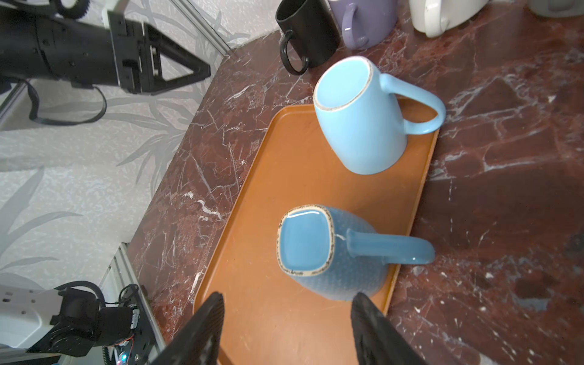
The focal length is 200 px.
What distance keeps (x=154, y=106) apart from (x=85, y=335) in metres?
0.578

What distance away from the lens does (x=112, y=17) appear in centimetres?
19.6

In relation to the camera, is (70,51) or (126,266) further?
(126,266)

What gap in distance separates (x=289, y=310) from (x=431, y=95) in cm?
26.2

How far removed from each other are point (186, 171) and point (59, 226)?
14.93 inches

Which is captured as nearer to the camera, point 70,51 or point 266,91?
point 70,51

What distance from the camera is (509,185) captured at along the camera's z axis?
0.178 m

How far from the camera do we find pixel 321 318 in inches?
8.91

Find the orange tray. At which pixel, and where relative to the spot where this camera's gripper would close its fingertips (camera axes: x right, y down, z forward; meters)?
[268,189], offset (-0.026, -0.041, 0.254)

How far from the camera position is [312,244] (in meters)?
0.151

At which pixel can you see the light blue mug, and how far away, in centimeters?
(359, 126), 19.0 centimeters

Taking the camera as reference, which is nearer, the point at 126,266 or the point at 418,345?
the point at 418,345

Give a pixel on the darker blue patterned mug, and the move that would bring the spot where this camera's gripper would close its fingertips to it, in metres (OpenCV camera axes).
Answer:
[328,252], offset (0.032, -0.006, 0.047)

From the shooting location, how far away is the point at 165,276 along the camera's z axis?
448 millimetres

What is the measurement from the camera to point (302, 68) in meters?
0.389

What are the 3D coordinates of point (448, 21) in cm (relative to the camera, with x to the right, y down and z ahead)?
(19.6, -18.2, 24.5)

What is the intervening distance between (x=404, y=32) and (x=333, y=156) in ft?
0.664

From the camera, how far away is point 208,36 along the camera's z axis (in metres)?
0.721

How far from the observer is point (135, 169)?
2.180ft

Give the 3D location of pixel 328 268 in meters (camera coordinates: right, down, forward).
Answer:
(0.029, 0.054, 0.139)
